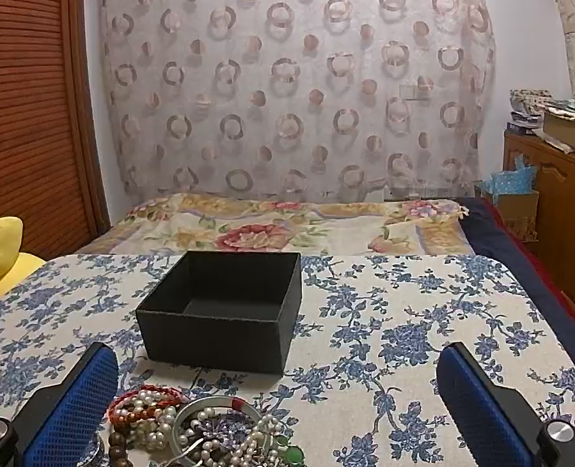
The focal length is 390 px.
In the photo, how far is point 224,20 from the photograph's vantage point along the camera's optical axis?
199.3 cm

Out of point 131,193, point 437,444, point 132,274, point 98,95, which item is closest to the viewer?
point 437,444

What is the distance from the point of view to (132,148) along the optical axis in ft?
7.535

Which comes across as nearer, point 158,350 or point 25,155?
point 158,350

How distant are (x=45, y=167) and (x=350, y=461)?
4.303ft

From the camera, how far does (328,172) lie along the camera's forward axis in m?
2.265

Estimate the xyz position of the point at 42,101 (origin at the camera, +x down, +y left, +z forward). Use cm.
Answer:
(-45.1, 82.7, 109.8)

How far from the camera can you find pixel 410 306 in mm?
405

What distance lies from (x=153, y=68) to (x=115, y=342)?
7.060 ft

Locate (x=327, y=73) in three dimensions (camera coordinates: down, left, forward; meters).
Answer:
(-0.893, -0.224, 2.063)

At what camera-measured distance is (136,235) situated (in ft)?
4.276

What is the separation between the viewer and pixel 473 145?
6.830 feet

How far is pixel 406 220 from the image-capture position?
1380 millimetres

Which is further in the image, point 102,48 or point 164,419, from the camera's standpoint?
point 102,48

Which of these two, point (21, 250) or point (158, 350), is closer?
point (158, 350)

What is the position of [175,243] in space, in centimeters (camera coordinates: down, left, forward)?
(3.4, 37.6, 129.0)

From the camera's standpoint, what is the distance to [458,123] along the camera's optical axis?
2049 mm

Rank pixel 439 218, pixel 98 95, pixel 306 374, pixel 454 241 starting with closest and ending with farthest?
pixel 306 374, pixel 454 241, pixel 439 218, pixel 98 95

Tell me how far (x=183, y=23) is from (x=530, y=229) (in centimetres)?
220.4

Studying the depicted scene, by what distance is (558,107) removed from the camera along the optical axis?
1.463 meters

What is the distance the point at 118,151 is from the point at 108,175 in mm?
165

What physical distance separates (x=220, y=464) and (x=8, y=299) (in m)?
0.421

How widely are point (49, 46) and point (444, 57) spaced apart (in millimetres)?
1932
